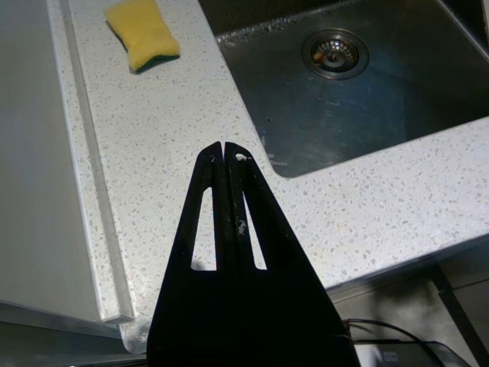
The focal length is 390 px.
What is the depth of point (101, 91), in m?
0.393
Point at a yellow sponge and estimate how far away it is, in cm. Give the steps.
Pixel: (133, 16)
Opposite edges: (122, 42), (163, 21)
Size in the image = sqrt((163 - 122)^2 + (42 - 21)^2) = 46 px
True size ≈ 4.8 cm
Depth = focal length * true size / size in the image = 390 * 4.8 / 46 = 40.7 cm
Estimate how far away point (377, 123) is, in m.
0.622
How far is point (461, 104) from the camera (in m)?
0.618
